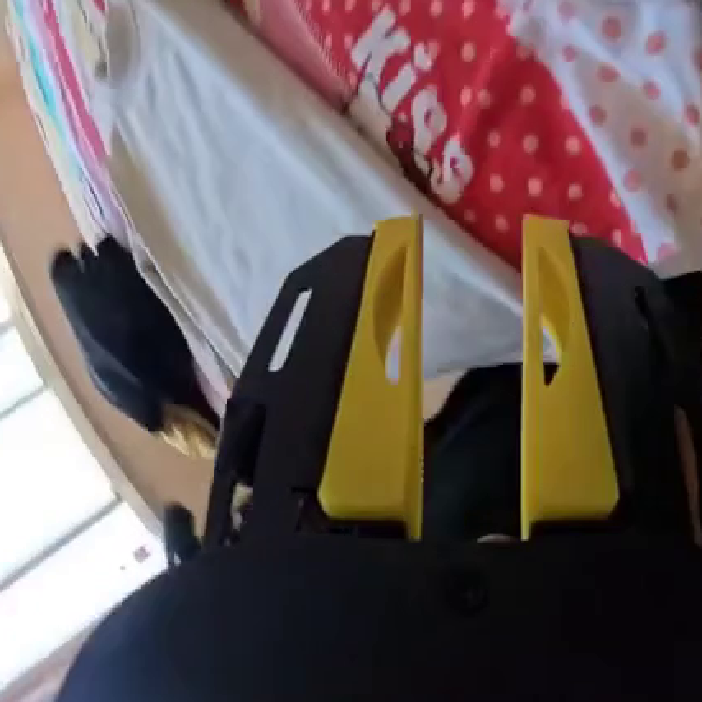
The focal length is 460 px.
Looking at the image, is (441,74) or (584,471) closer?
(584,471)

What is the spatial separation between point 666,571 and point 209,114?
1.401 ft

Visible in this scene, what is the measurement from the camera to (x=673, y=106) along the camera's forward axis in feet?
0.368

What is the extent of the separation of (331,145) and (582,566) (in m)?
0.248

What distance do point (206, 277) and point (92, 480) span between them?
168.5 centimetres

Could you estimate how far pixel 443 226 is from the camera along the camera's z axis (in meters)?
0.216

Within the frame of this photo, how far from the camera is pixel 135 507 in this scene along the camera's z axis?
68.22 inches

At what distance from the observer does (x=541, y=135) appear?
16.0 cm

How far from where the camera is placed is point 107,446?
5.439 feet

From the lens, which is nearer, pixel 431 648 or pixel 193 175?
pixel 431 648

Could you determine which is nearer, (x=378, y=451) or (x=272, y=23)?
(x=378, y=451)

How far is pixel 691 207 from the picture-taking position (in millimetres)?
127

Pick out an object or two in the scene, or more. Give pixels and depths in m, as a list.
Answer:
- white long sleeve (235, 155): 0.365 m

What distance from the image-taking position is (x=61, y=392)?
173.0 centimetres

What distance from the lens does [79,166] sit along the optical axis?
3.151 ft

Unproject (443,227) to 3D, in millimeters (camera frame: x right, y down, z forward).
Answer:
(45, -60, 216)

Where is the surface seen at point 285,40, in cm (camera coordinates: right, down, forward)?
(-5.2, -19.4, 25.1)

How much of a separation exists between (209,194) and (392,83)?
0.950ft
